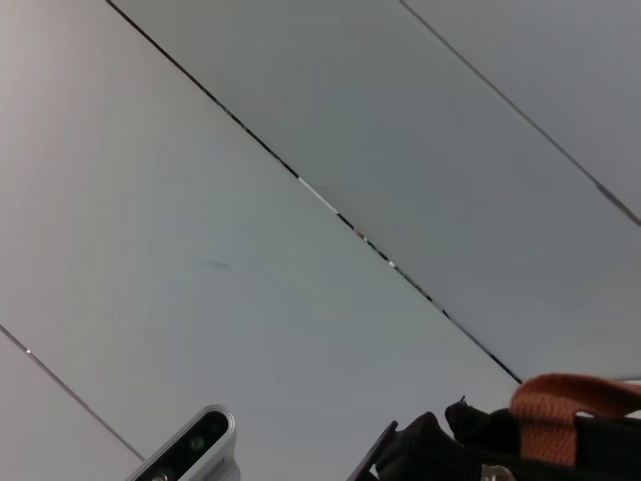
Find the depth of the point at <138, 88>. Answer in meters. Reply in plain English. From the lens, the point at <138, 88> is about 0.820 meters away.
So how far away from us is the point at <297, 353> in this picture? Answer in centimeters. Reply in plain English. The point at <297, 353> lies at roughly 79.4 centimeters from the camera.
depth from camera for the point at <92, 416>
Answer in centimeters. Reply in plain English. Looking through the camera, the point at <92, 416> is about 73.1 centimeters away.
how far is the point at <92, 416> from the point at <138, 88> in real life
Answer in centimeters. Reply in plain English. As the crow flies, the point at <138, 88> to the point at <92, 416> is 42.4 centimeters.
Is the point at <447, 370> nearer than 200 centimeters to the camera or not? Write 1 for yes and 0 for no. 1
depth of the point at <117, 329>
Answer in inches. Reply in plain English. Seen from the camera, the point at <117, 329> lies at a depth of 29.7 inches.
